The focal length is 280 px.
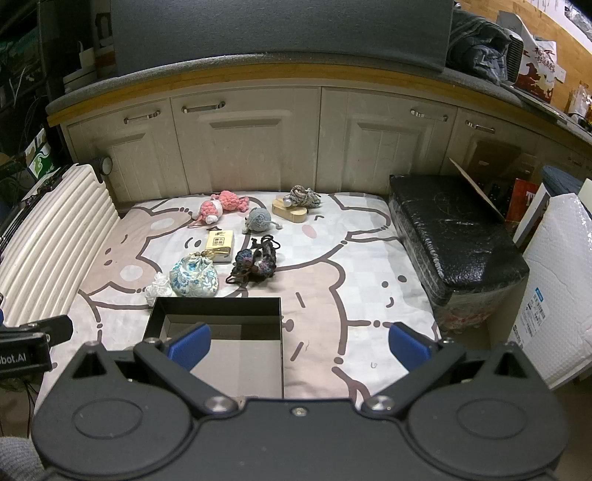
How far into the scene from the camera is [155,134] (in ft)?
1.715

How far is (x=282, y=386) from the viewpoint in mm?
329

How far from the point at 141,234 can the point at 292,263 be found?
1.200ft

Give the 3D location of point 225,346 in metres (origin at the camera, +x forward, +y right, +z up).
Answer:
(0.378, -0.118, -0.134)

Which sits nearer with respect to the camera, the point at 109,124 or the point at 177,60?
the point at 177,60

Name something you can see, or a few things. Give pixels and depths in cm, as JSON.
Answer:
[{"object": "yellow rectangular packet", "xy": [219, 242], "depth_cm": 52.1}, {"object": "dark crocheted pouch", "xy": [255, 265], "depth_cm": 46.4}, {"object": "blue floral drawstring pouch", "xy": [194, 278], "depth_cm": 45.3}, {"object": "open black cardboard box", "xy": [218, 307], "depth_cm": 38.3}, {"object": "grey yarn mouse", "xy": [258, 218], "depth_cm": 55.8}, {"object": "pink crocheted toy", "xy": [221, 207], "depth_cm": 60.0}]

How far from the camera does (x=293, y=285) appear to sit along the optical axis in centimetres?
47.8

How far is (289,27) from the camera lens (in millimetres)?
366

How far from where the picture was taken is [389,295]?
1.521 feet

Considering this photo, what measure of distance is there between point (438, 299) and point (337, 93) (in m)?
0.448

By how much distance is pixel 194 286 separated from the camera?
1.464 feet

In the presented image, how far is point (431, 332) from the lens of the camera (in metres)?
0.409

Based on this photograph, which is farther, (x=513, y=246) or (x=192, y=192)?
(x=192, y=192)

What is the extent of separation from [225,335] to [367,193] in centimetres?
50.0

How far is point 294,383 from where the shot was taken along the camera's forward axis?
1.128 ft

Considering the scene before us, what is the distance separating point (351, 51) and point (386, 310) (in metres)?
0.483

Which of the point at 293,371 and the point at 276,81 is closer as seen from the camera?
the point at 293,371

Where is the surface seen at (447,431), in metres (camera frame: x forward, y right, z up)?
(0.042, 0.029, -0.036)
